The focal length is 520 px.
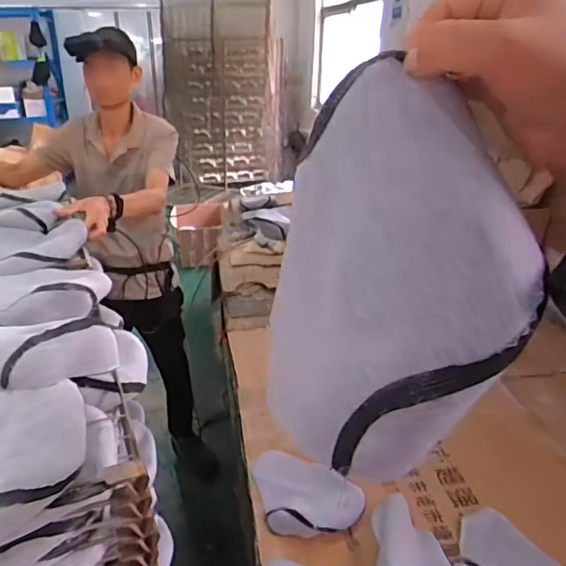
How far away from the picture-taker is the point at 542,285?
24.8 centimetres

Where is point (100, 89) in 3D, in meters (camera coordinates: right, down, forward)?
(-0.567, -0.603, 1.592)

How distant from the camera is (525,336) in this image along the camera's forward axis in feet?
0.79

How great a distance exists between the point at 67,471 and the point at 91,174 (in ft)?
4.65

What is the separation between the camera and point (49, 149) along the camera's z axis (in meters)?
1.78

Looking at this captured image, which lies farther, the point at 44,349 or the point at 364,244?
the point at 44,349

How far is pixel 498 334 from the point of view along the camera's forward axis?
0.24m

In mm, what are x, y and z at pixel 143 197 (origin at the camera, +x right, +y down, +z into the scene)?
(-370, -228, 1366)

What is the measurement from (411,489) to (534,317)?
3.581ft

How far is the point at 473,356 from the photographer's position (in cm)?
24.4

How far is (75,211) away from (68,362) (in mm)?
687

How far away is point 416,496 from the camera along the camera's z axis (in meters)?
1.19

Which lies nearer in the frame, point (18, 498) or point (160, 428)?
point (18, 498)

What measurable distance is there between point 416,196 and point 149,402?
2201 mm

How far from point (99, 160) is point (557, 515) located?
160.5 centimetres

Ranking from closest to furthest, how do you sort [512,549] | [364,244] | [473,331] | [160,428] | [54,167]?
[473,331] → [364,244] → [512,549] → [54,167] → [160,428]

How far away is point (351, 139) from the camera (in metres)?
0.29

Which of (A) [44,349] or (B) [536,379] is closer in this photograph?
(A) [44,349]

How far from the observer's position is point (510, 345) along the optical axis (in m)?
0.24

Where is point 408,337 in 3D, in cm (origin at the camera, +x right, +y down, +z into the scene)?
(5.9, 2.6, 25.7)

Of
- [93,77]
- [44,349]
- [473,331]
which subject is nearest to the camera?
[473,331]

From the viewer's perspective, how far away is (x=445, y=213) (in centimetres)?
25.8

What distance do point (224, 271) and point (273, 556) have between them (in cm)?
139.4
